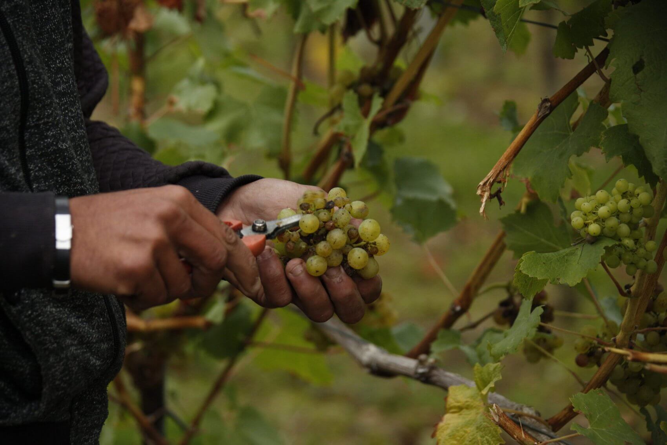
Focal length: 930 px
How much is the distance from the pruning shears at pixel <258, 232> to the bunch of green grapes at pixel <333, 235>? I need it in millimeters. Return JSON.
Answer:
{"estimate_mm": 71}
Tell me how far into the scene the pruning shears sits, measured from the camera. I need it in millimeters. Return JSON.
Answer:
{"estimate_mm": 880}
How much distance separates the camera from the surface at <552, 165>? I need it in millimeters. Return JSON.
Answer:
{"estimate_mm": 921}
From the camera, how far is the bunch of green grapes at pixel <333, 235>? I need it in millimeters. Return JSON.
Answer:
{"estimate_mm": 878}
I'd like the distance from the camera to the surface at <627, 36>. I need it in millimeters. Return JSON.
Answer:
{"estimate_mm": 796}
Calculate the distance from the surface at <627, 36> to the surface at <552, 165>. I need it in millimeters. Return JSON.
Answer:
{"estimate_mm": 165}
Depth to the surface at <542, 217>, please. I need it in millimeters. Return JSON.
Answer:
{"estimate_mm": 979}
